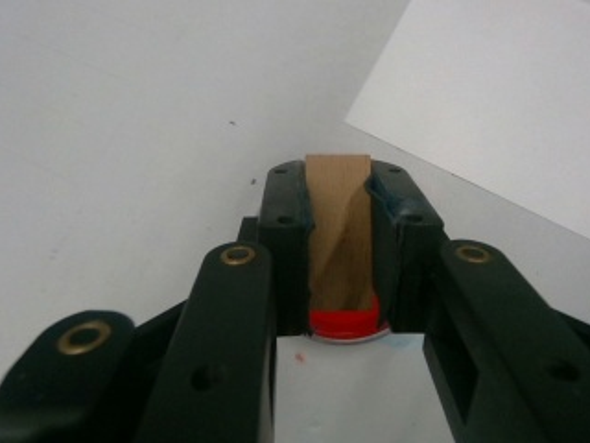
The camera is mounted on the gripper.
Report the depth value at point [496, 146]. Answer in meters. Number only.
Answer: 0.179
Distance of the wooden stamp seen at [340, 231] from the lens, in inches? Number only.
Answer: 4.0
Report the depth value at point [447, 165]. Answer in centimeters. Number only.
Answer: 18.1
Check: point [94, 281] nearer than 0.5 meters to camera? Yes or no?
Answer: yes
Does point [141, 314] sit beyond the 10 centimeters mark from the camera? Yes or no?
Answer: yes
